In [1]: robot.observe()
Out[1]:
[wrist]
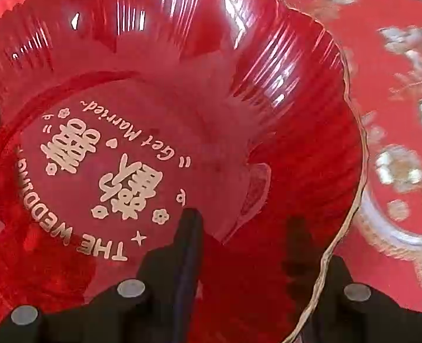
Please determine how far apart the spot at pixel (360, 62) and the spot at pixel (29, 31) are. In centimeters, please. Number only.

20.1

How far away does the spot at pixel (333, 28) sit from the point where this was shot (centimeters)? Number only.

23.0

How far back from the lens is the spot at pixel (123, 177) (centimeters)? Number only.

14.8

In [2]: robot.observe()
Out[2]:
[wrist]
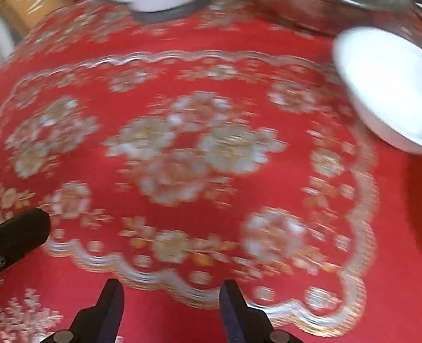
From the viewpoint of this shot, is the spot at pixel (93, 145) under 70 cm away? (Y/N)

Y

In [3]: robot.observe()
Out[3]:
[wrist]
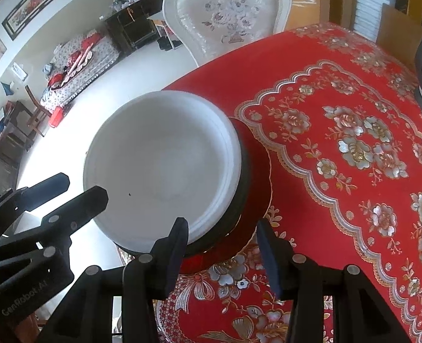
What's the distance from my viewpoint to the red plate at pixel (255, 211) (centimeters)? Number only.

16.9

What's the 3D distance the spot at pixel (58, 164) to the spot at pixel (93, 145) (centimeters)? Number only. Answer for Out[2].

5.0

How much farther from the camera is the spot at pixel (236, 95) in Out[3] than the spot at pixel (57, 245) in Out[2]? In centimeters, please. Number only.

8.1

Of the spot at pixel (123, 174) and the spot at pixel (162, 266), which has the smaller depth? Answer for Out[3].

spot at pixel (162, 266)

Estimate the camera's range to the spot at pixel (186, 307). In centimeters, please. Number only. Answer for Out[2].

18.5

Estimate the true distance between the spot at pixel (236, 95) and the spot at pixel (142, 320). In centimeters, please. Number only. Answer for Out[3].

32.4

